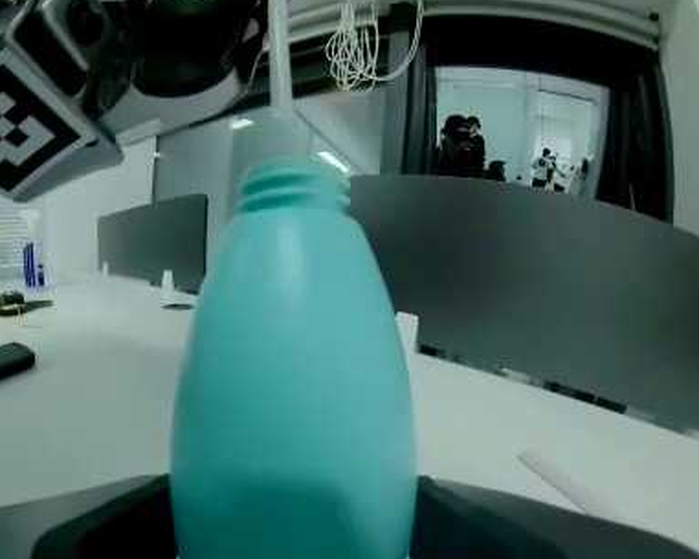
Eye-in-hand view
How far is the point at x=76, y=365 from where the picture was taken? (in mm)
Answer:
193
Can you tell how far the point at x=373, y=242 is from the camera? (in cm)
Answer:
42.4
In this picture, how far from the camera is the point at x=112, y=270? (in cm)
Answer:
84.8
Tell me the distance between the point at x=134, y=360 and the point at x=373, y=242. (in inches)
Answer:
13.9
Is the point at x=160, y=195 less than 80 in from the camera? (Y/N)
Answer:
Y.
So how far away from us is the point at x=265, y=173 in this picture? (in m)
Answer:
0.075
